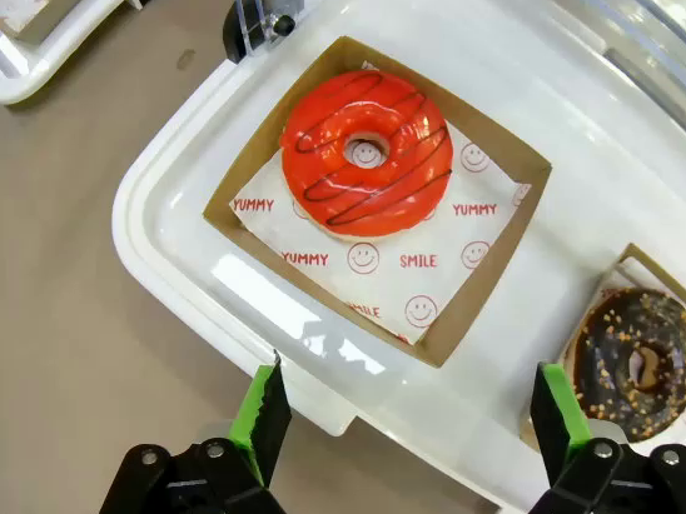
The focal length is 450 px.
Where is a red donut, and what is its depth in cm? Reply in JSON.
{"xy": [372, 106], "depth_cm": 22.5}
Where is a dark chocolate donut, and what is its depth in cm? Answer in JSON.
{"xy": [637, 352], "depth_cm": 23.6}
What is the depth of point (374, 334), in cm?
22.6
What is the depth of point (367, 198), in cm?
22.2
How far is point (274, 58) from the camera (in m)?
0.241
